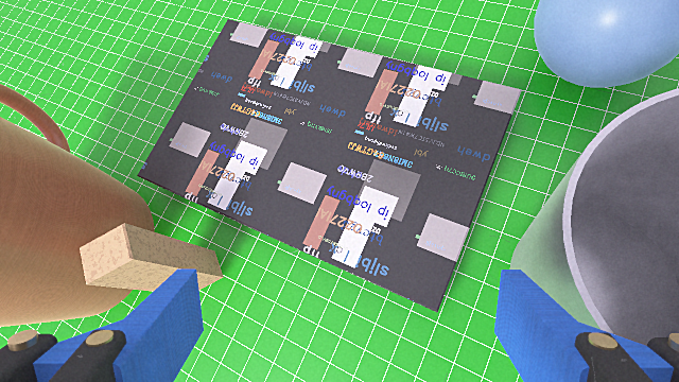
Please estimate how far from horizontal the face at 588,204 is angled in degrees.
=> 87
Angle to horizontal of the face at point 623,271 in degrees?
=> 0
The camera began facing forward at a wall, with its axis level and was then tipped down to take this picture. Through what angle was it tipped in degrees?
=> 68
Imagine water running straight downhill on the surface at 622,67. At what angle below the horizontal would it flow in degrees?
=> 81
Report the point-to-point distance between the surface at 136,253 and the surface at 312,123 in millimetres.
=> 109
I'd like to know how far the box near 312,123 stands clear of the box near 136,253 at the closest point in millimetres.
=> 21
